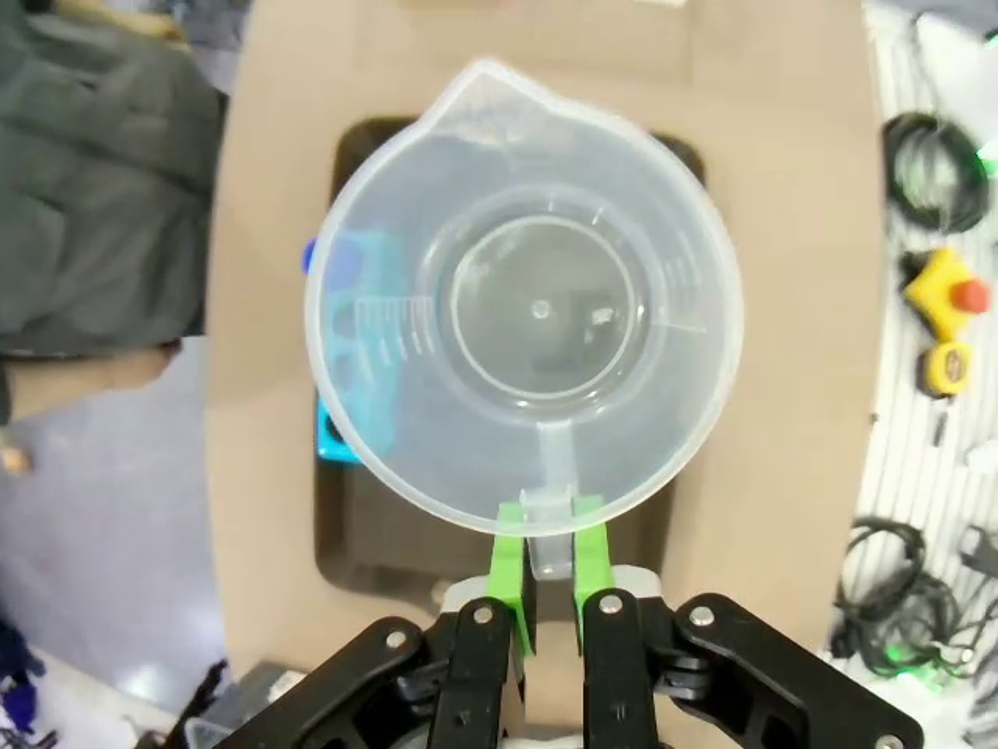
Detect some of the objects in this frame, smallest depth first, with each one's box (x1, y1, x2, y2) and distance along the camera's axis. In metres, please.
dark brown tray: [315, 117, 705, 619]; 0.473 m
coiled black cable: [883, 112, 990, 233]; 0.487 m
yellow tape measure: [918, 342, 971, 398]; 0.496 m
coiled black cable: [831, 518, 998, 677]; 0.554 m

